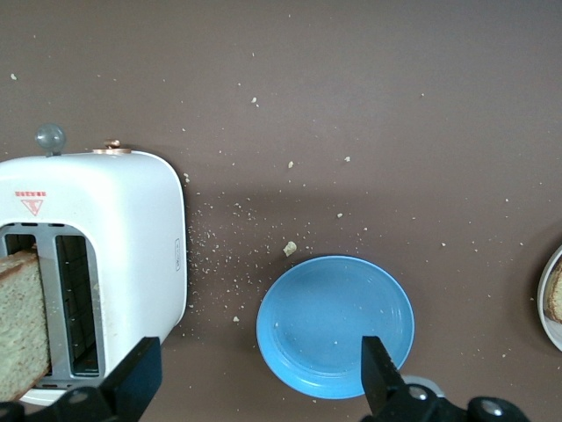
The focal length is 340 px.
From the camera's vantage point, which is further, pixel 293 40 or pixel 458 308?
pixel 458 308

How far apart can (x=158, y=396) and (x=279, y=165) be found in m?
0.37

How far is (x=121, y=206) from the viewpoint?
0.28m

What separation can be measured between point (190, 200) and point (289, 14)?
0.24 meters

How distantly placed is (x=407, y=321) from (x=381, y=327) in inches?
1.39

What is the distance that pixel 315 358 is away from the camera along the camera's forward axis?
45.6 centimetres

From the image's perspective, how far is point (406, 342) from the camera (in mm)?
429

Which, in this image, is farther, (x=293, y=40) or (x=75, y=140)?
(x=75, y=140)

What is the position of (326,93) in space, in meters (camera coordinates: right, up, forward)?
(0.049, 0.140, 0.394)

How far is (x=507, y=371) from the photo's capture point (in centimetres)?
45.7

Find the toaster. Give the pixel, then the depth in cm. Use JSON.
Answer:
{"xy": [114, 246], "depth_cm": 27.3}

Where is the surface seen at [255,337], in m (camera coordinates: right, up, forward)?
(-0.039, -0.165, 0.458)

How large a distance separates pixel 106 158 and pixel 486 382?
0.54m

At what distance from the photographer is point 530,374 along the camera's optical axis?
0.46 m

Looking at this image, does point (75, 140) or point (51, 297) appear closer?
point (51, 297)

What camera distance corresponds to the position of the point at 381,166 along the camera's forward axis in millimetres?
409

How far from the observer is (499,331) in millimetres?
446

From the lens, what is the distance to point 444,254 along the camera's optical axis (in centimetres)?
42.8
